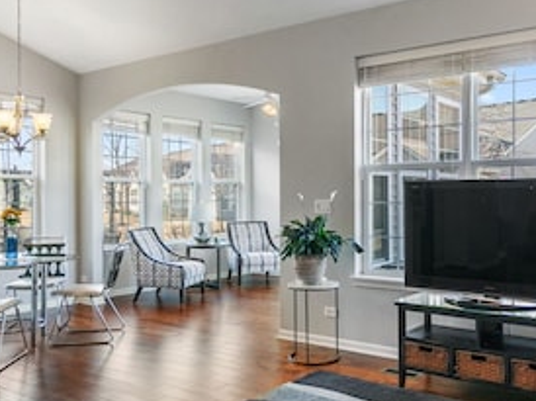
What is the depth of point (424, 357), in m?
3.708
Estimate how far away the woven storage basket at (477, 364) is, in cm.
352.7
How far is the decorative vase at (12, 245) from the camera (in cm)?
512.5
